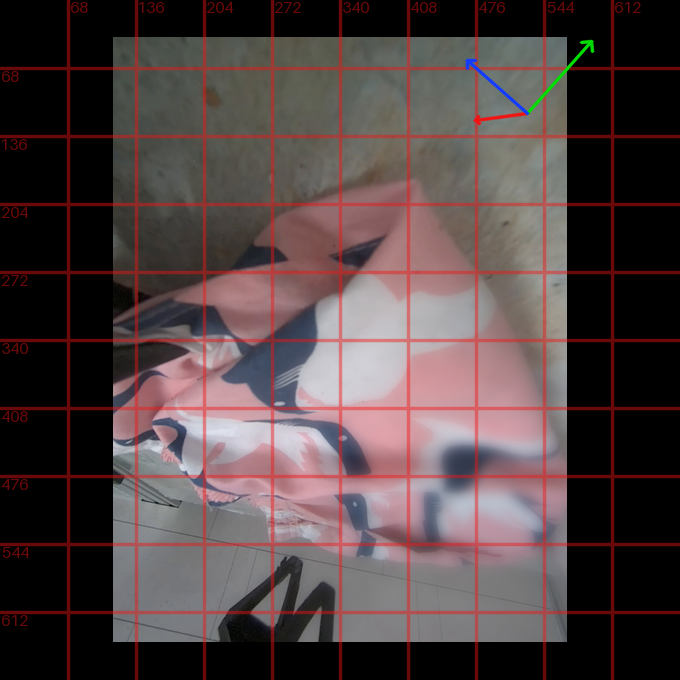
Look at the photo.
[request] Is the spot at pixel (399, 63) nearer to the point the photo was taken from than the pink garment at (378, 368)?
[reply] yes
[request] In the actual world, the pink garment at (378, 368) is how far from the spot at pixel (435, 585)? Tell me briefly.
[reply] Approximately 66.3cm.
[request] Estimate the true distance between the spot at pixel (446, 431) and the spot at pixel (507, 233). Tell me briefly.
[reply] Somewhere around 8.8cm.
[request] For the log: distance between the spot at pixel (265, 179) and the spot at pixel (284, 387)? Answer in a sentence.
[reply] I'd say 6.0cm.
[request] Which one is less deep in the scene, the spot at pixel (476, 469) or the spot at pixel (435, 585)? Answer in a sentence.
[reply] The spot at pixel (476, 469) is closer to the camera.
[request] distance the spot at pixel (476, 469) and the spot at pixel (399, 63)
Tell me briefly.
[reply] Close to 15.8cm.
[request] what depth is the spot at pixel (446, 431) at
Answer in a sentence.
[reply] The depth is 12.1cm.
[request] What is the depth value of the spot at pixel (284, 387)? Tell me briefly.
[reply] Looks like 8.3cm.
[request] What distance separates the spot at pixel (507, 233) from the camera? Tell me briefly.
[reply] Depth: 6.6cm.
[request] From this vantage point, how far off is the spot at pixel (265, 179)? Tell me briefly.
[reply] Approximately 6.3cm.
